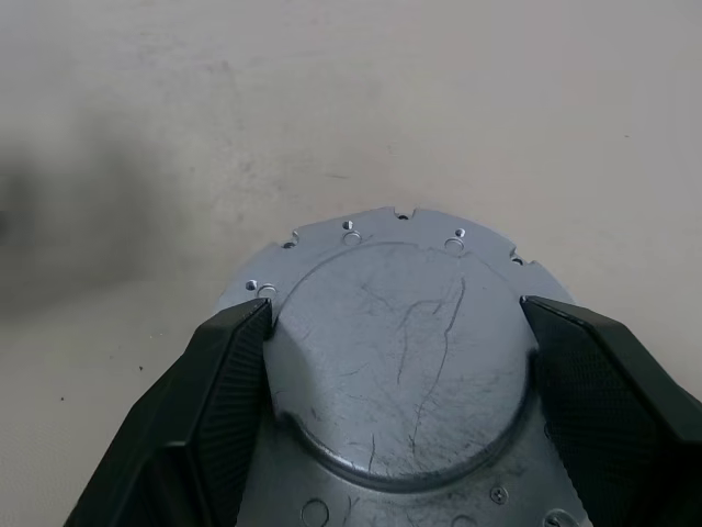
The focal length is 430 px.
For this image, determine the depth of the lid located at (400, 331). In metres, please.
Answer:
0.092 metres
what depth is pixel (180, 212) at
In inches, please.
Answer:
5.5 inches
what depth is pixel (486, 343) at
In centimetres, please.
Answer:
9.0 centimetres
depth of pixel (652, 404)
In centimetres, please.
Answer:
6.0 centimetres
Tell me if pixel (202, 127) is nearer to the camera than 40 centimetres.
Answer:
yes
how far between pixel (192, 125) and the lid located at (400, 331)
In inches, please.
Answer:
4.5 inches
